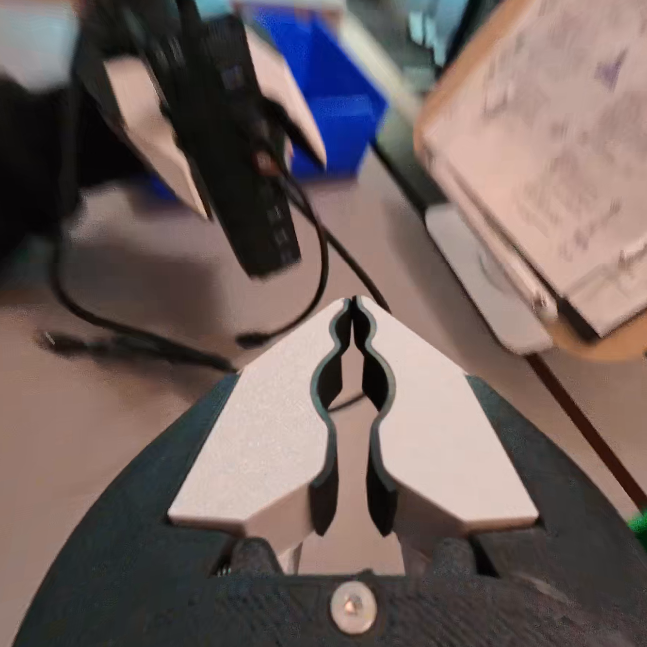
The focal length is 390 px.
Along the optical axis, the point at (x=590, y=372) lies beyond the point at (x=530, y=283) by 9.7 cm.
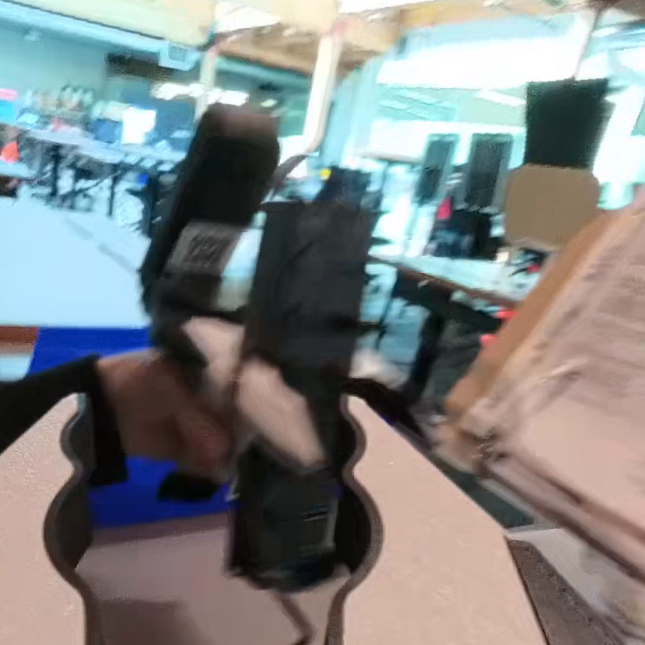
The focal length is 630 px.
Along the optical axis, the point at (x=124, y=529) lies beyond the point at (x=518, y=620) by 37.6 cm.
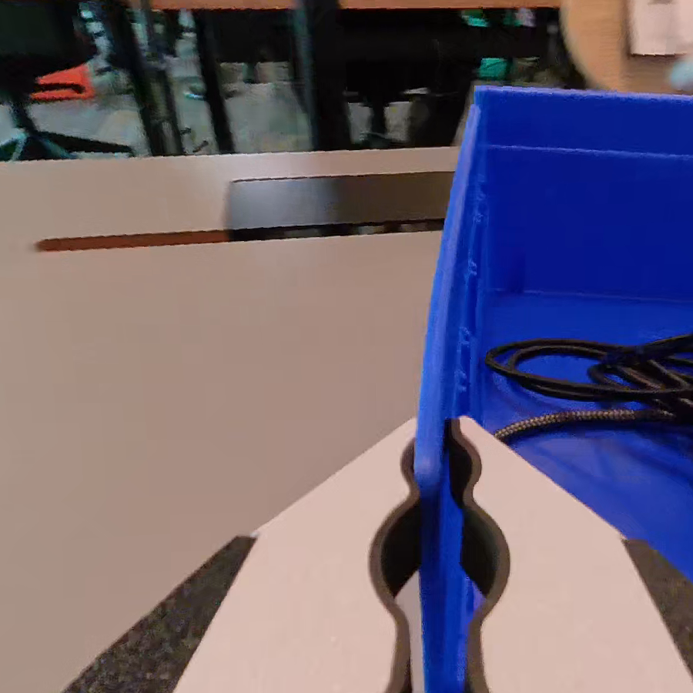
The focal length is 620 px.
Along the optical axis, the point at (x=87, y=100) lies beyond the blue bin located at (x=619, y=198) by 336.4 cm.
